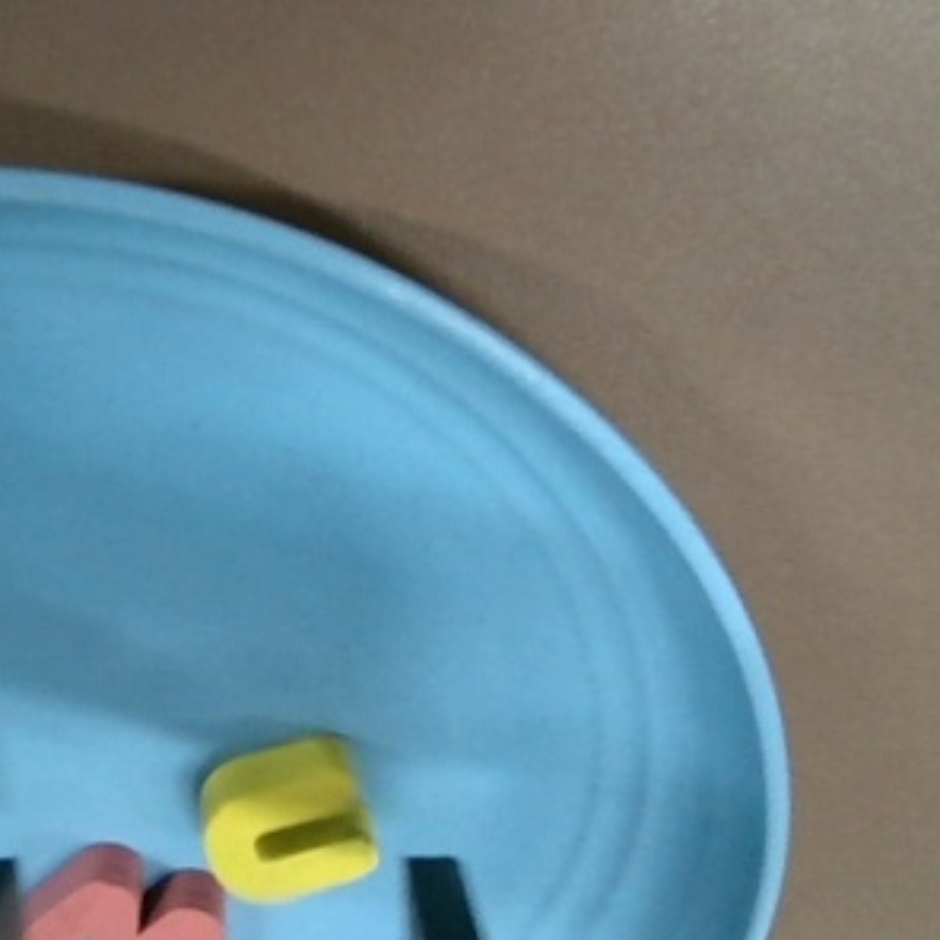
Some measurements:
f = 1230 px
Q: Is this statement false or true: the small yellow letter near [287, 820] is not to the right of the red-pink letter near [131, 922]?
A: false
Q: Reading this photo right to left, which comes first, the small yellow letter near [287, 820] or the red-pink letter near [131, 922]?
A: the small yellow letter
